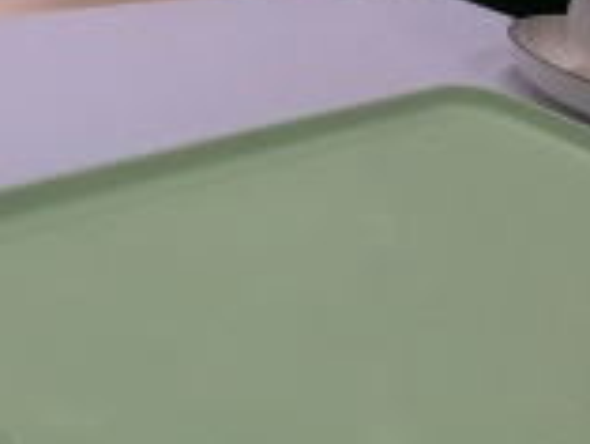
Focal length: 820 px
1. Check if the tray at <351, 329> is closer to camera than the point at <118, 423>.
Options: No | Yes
No
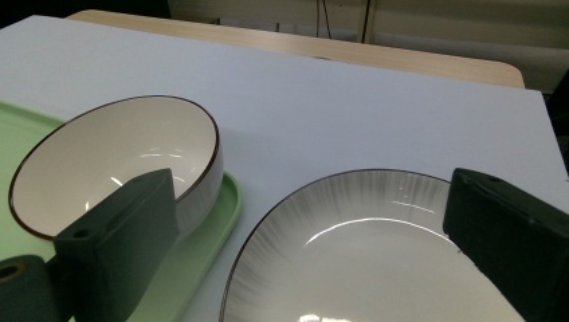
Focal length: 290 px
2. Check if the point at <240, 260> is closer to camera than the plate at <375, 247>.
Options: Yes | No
Yes
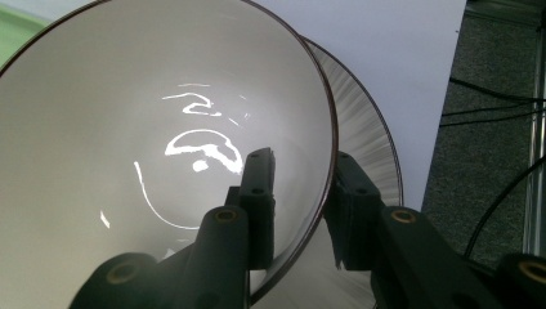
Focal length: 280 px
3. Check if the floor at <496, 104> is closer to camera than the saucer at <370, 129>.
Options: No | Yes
No
